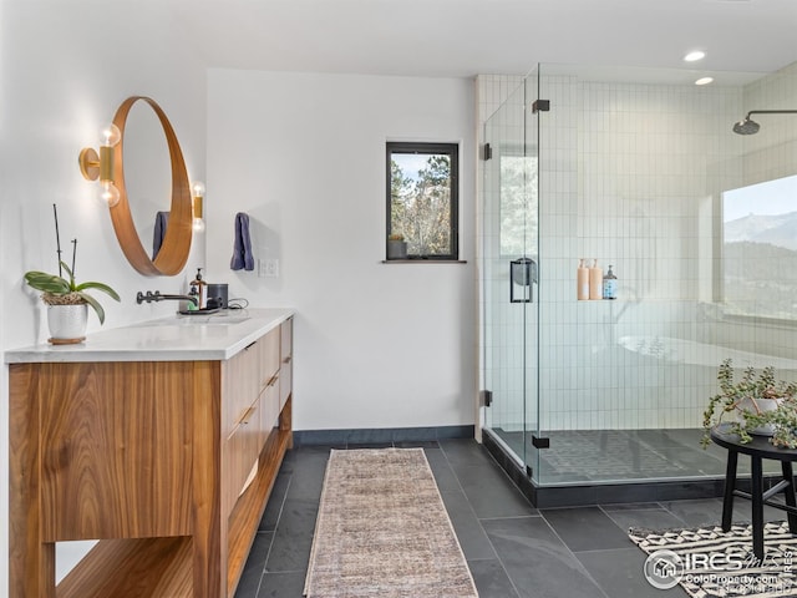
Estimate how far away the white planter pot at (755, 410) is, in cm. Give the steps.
Edge pixels: (737, 405), (779, 405)
Actual size ≈ 17.0 cm
Size in the image = 779 − 737 = 42 px
Focal length ≈ 470 px
Distance from the camera = focal length × actual size ÷ size in the image = 470 × 17.0 ÷ 42 = 190.2 cm
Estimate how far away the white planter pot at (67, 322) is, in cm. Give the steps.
Edge pixels: (47, 323), (87, 323)
Actual size ≈ 12.1 cm
Size in the image = 87 − 47 = 40 px
Distance from the camera = focal length × actual size ÷ size in the image = 470 × 12.1 ÷ 40 = 142.2 cm
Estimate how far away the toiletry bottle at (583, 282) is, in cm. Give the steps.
Edge pixels: (583, 258), (583, 300)
Actual size ≈ 23.4 cm
Size in the image = 300 − 258 = 42 px
Distance from the camera = focal length × actual size ÷ size in the image = 470 × 23.4 ÷ 42 = 261.9 cm
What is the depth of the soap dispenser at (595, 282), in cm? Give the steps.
Edge pixels: (595, 259), (595, 300)
Actual size ≈ 23.3 cm
Size in the image = 300 − 259 = 41 px
Distance from the camera = focal length × actual size ÷ size in the image = 470 × 23.3 ÷ 41 = 267.1 cm
